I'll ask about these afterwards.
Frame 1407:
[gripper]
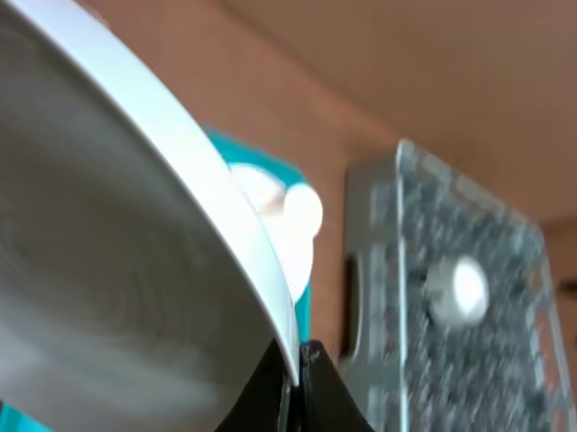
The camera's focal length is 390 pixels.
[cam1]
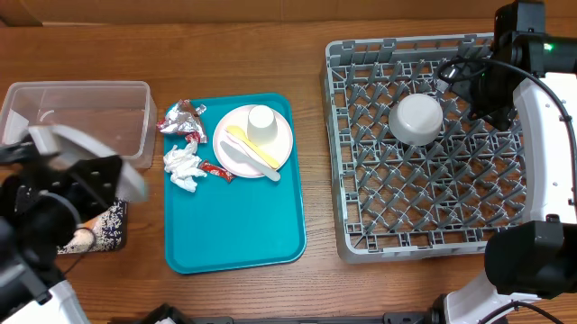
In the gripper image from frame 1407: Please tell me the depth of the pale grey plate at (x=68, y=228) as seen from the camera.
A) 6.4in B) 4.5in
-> B
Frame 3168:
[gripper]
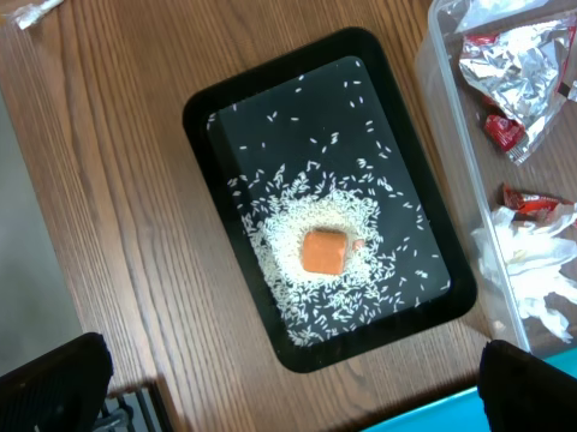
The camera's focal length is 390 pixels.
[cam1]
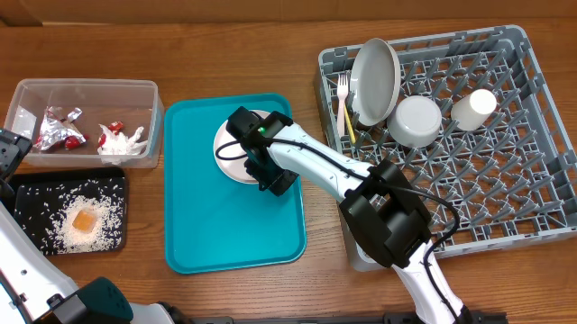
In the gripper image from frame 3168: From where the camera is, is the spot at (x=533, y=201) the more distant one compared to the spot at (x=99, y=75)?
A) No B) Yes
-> A
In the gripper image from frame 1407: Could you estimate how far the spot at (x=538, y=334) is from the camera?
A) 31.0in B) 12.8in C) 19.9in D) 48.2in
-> A
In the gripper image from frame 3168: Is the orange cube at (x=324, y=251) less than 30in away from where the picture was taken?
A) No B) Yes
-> B
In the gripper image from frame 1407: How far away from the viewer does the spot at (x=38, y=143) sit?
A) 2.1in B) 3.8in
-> B
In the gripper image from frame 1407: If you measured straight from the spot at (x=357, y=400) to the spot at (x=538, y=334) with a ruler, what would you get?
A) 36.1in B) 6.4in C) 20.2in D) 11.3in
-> C
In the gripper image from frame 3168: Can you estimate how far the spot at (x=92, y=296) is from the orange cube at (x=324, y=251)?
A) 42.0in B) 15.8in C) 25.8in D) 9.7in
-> D
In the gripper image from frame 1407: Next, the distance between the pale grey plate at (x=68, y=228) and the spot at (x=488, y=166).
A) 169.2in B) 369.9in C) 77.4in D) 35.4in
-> D
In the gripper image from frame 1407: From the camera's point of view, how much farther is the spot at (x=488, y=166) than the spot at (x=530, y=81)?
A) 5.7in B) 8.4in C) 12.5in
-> B
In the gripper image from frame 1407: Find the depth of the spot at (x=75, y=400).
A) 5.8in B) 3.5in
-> A
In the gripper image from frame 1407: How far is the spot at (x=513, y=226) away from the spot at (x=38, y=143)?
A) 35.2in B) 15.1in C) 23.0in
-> A
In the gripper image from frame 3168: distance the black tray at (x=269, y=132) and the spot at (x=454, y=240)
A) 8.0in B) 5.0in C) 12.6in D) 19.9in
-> A
